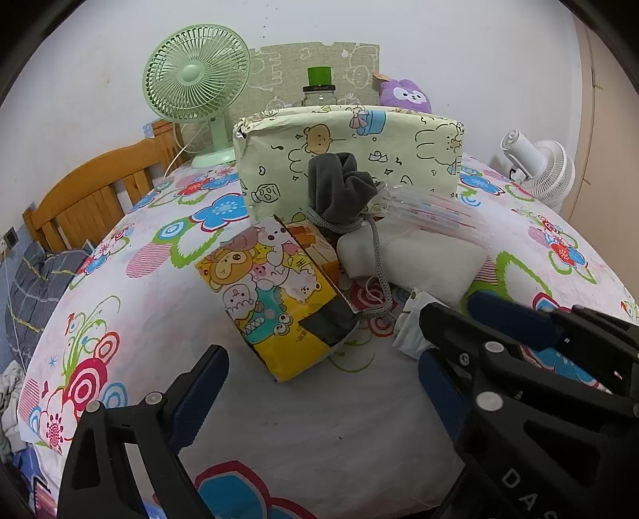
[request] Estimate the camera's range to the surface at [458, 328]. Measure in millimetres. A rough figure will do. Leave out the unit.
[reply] 86
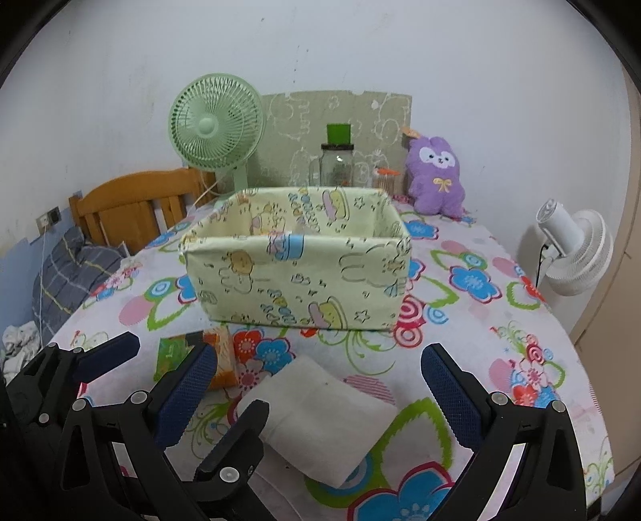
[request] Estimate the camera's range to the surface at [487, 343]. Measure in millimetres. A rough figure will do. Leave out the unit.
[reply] 202
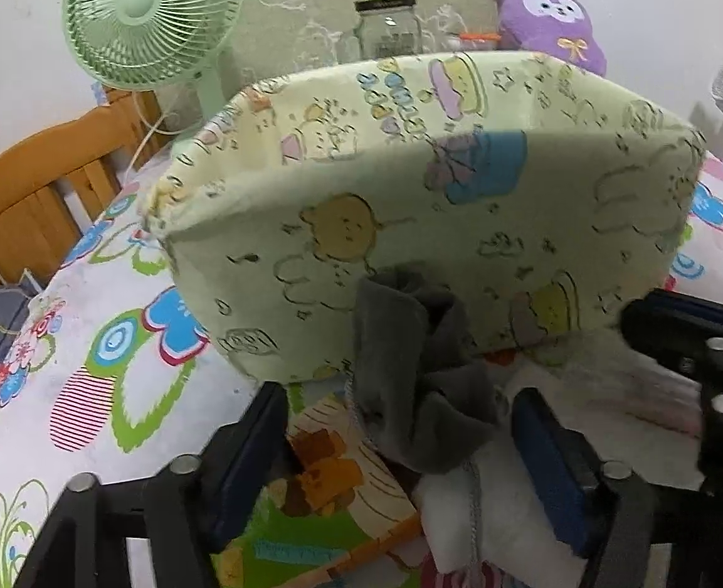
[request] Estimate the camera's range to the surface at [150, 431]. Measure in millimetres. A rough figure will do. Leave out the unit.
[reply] 160
